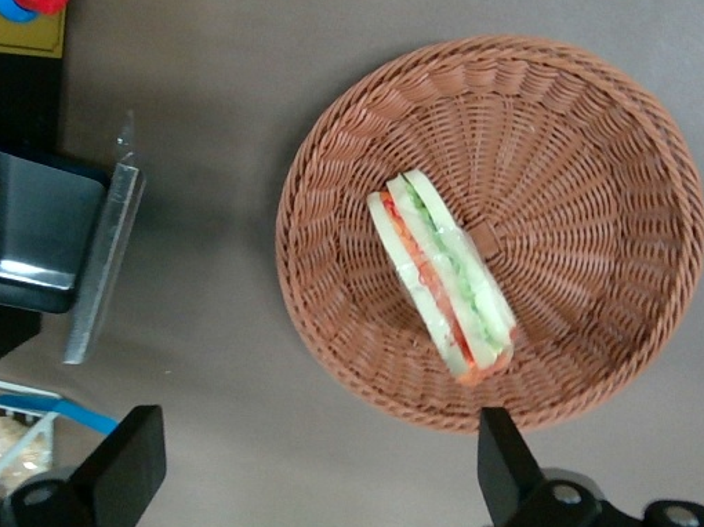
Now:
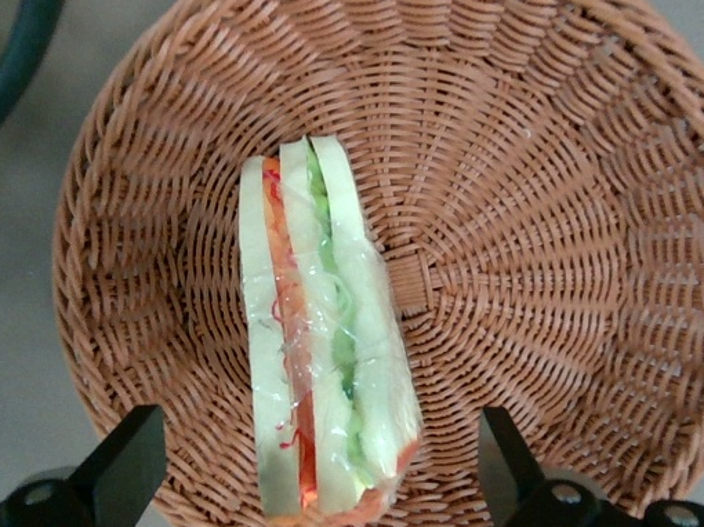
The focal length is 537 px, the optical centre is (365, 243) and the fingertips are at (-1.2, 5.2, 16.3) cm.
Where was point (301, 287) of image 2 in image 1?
[430, 264]
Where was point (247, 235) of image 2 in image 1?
[387, 242]
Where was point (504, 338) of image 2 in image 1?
[552, 255]
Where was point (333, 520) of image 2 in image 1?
[486, 371]
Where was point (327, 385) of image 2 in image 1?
[463, 310]
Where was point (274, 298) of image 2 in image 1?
[418, 274]
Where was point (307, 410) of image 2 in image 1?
[457, 325]
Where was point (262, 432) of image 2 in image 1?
[438, 340]
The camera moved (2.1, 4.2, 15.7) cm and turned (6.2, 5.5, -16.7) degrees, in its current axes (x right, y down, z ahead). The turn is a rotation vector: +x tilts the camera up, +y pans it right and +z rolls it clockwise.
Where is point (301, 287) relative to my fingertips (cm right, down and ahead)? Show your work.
Match in image 1: (430, 264)
Lens distortion: small
With the camera's turn undone = (430, 264) rotated by (-6.2, -5.5, 16.7) degrees = (362, 332)
Parallax in x = 362 − 301 = 61 px
Pixels from centre = 362 − 365 = -3 px
Depth = (focal length × move right − pixels from centre × move ahead) ÷ parallax = (537 × 2.1 − (-3) × 15.7) ÷ 61 = (1127.7 − (-47.1)) ÷ 61 = 1174.8 ÷ 61 = 19.3 cm
Right of the camera = (x − centre x) × depth ÷ focal length = (301 − 365) × 19.3 ÷ 537 = -2.3 cm
Down from the camera = (y − centre y) × depth ÷ focal length = (287 − 243) × 19.3 ÷ 537 = 1.6 cm
Offset = (right, down, depth) − fingertips = (-2.3, 1.6, 19.3) − (-1.2, 5.2, 16.3) = (-1.1, -3.6, 3.0) cm
Between the fingers? no
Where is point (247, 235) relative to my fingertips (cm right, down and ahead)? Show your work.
Match in image 1: (387, 242)
Lens distortion: small
With the camera's turn undone = (387, 242) rotated by (-6.2, -5.5, 16.7) degrees = (327, 298)
Parallax in x = 327 − 247 = 80 px
Pixels from centre = 327 − 365 = -38 px
Depth = (focal length × move right − pixels from centre × move ahead) ÷ parallax = (537 × 2.1 − (-38) × 15.7) ÷ 80 = (1127.7 − (-596.6)) ÷ 80 = 1724.3 ÷ 80 = 21.6 cm
Right of the camera = (x − centre x) × depth ÷ focal length = (247 − 365) × 21.6 ÷ 537 = -4.7 cm
Down from the camera = (y − centre y) × depth ÷ focal length = (235 − 243) × 21.6 ÷ 537 = -0.3 cm
Offset = (right, down, depth) − fingertips = (-4.7, -0.3, 21.6) − (-1.2, 5.2, 16.3) = (-3.5, -5.5, 5.3) cm
Between the fingers? no
